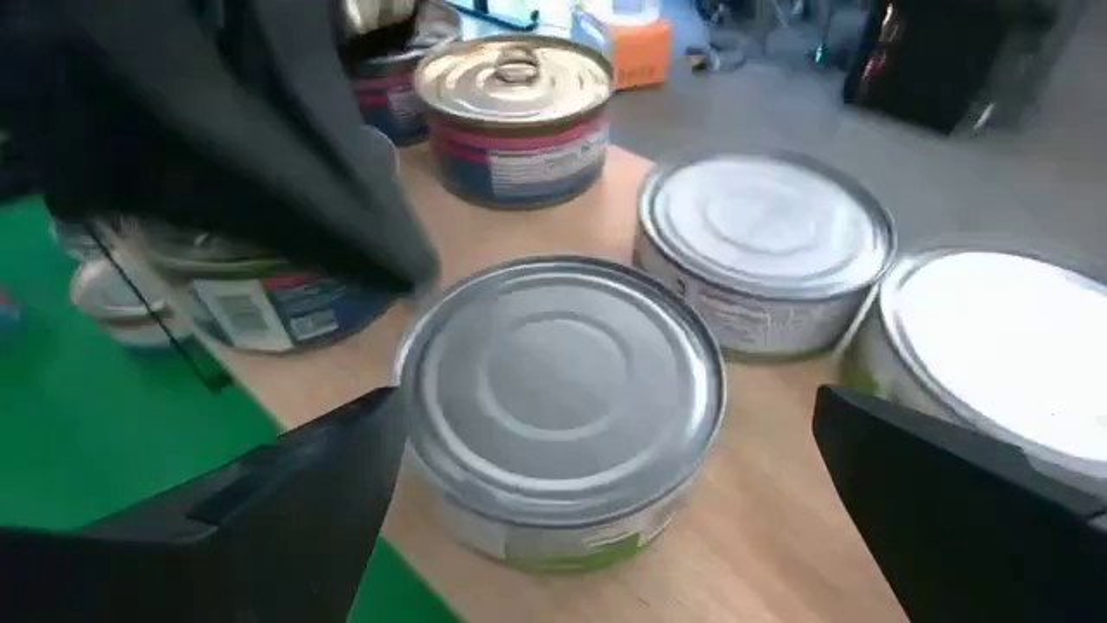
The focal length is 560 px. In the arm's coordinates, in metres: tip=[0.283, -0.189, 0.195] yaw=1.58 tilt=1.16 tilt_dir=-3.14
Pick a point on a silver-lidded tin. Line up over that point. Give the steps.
Silver-lidded tin: pixel (563, 398)
Spot straight below the gripper: (613, 459)
Error right in the picture ≈ -0.011 m
Error up in the picture ≈ 0.015 m
Picture right, in the arm's axes = (cos(yaw), sin(yaw)) = (cos(1.58), sin(1.58)) = (-0.009, 1.000)
Picture up, in the arm's axes = (-sin(yaw), cos(yaw)) = (-1.000, -0.009)
Move = error right × picture right + error up × picture up = -0.011 × (-0.009, 1.000) + 0.015 × (-1.000, -0.009) = (-0.015, -0.011) m
Target = tip + move = (0.283, -0.189) + (-0.015, -0.011) = (0.268, -0.200) m
Distance to move = √((-0.015)² + (-0.011)²) = 0.019 m
Lined up to begin with (within 0.02 m)? 0.019 < 0.02, so yes
